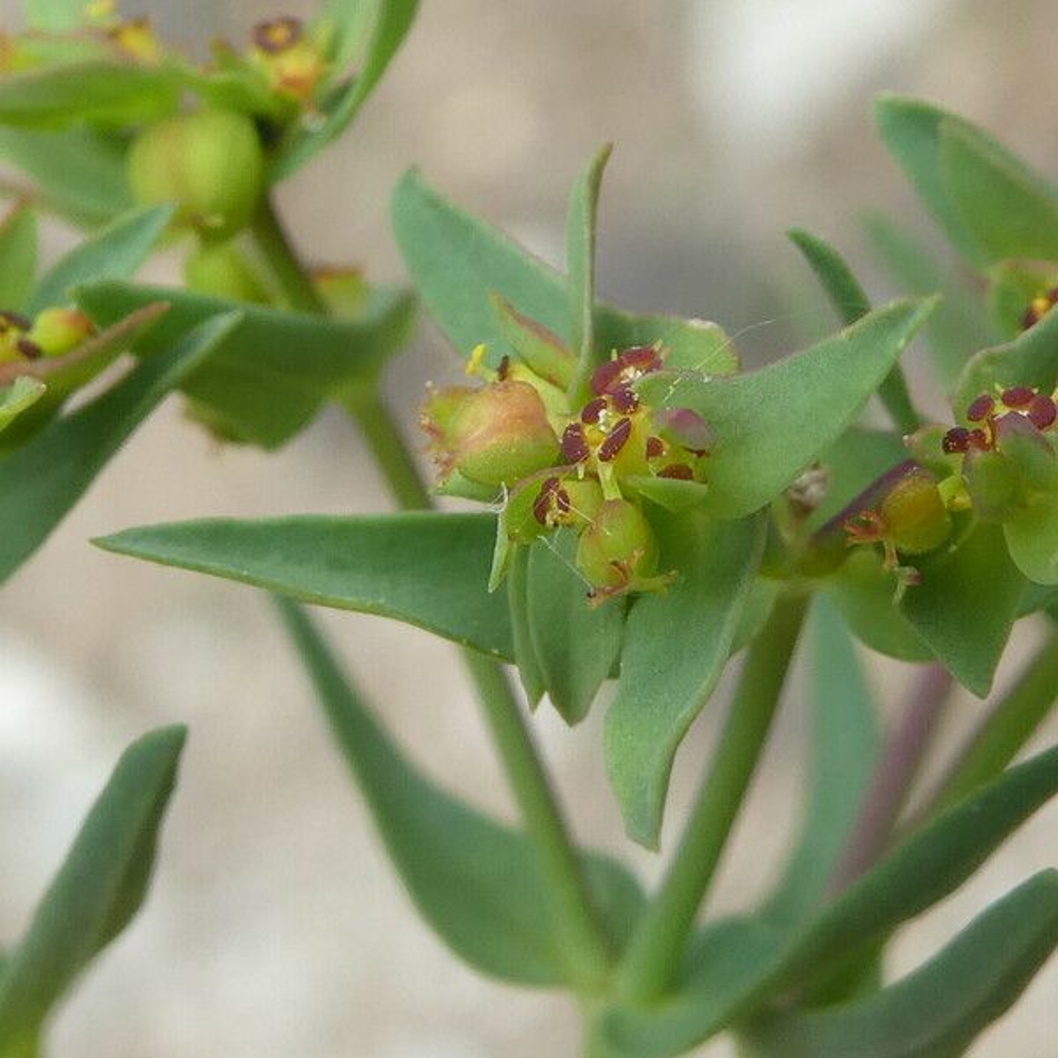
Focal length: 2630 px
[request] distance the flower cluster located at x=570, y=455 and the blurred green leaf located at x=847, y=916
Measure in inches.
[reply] 0.5 in
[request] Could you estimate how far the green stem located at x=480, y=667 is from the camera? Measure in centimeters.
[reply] 6.0 cm.
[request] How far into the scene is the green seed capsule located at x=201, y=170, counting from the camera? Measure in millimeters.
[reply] It's about 57 mm away.
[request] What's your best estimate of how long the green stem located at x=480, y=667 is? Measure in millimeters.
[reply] 19 mm.
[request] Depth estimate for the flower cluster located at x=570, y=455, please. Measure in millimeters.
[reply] Looks like 48 mm.
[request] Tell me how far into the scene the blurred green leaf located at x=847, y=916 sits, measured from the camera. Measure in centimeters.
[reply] It's about 5.4 cm away.
